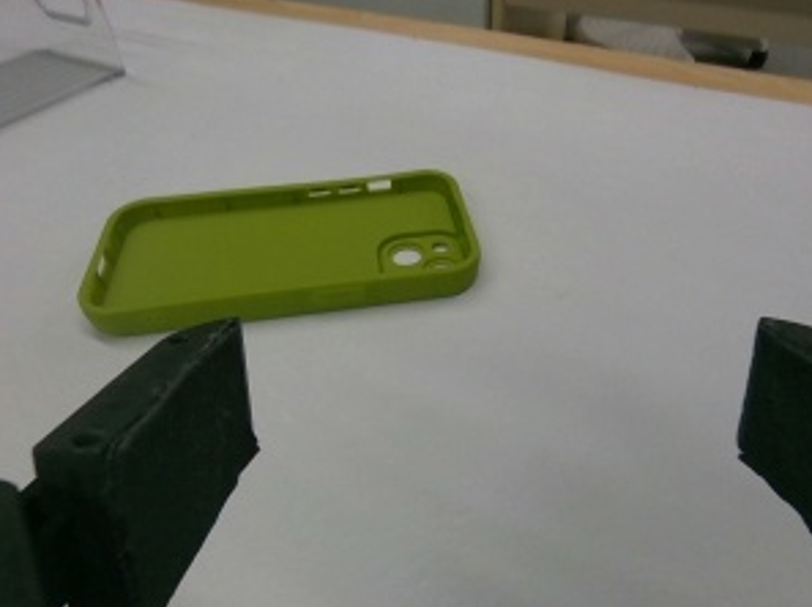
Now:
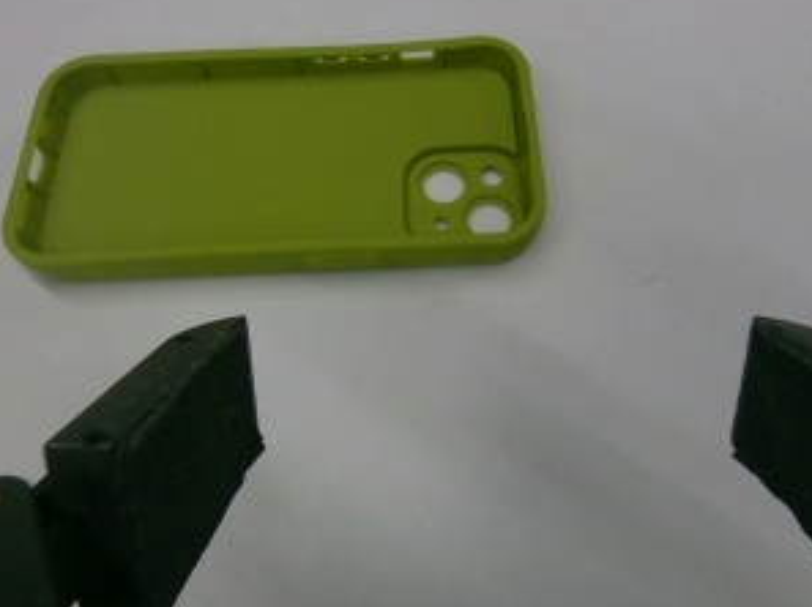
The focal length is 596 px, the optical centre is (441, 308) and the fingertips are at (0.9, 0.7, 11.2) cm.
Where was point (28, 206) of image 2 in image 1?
[95, 286]
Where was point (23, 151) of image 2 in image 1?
[92, 257]
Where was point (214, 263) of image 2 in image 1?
[240, 307]
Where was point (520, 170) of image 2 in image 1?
[460, 242]
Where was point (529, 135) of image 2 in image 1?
[463, 219]
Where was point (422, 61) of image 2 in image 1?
[383, 190]
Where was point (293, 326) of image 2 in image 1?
[299, 350]
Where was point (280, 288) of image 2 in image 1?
[290, 325]
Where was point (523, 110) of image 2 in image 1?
[457, 207]
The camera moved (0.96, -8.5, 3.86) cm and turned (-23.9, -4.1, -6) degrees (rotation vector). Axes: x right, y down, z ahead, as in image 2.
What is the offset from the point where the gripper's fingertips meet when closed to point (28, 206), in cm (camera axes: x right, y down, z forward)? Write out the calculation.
Same point in image 1: (95, 286)
Lens distortion: small
Corrected for the turn = (95, 286) rotated by (23.9, 4.1, 6) degrees = (130, -15)
Disparity in y = -15 - 206 = -221 px
Pixels from centre = -15 - 308 = -323 px
Depth = (focal length · move down - pixels from centre · move ahead) / disparity = (596 · (-8.5) - (-323) · 3.86) / (-221) = (-5066 - (-1246.78)) / (-221) = -3819.22 / (-221) = 17.3 cm
Right of the camera = (x - centre x) · depth / focal length = (28 - 441) · 17.3 / 596 = -12.0 cm
Down from the camera = (y - centre y) · depth / focal length = (206 - 308) · 17.3 / 596 = -3.0 cm
From the fingertips = (right, down, depth) - fingertips = (-12.0, -3.0, 17.3) - (0.9, 0.7, 11.2) = (-12.9, -3.7, 6.1) cm
Between the fingers? no
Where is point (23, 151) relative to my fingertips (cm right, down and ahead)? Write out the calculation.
Same point in image 1: (92, 257)
Lens distortion: small
Corrected for the turn = (92, 257) rotated by (23.9, 4.1, 6) degrees = (123, -52)
Disparity in y = -52 - 151 = -203 px
Pixels from centre = -52 - 308 = -360 px
Depth = (focal length · move down - pixels from centre · move ahead) / disparity = (596 · (-8.5) - (-360) · 3.86) / (-203) = (-5066 - (-1389.6)) / (-203) = -3676.4 / (-203) = 18.1 cm
Right of the camera = (x - centre x) · depth / focal length = (23 - 441) · 18.1 / 596 = -12.7 cm
Down from the camera = (y - centre y) · depth / focal length = (151 - 308) · 18.1 / 596 = -4.8 cm
From the fingertips = (right, down, depth) - fingertips = (-12.7, -4.8, 18.1) - (0.9, 0.7, 11.2) = (-13.6, -5.5, 6.9) cm
Between the fingers? no
